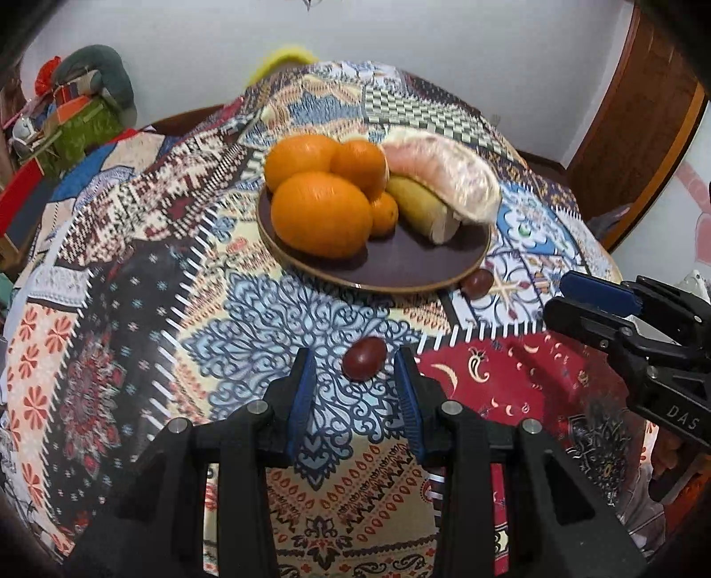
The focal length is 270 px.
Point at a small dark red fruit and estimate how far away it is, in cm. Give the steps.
Location: (364, 360)
Endpoints: (346, 377), (383, 340)
Apparent size = √((383 − 346)² + (377 − 340)²) = 52 px
Real size ≈ 2.7 cm
Depth = focal length × real size ÷ apparent size = 270 × 2.7 ÷ 52 = 14.0 cm
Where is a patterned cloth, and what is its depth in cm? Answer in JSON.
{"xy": [186, 319], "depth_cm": 14.2}
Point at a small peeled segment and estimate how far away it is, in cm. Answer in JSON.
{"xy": [443, 165], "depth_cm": 18.4}
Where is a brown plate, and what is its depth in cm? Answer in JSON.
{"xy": [398, 263], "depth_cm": 18.9}
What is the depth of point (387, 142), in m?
0.21
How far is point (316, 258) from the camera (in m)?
0.17
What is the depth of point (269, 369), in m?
0.14
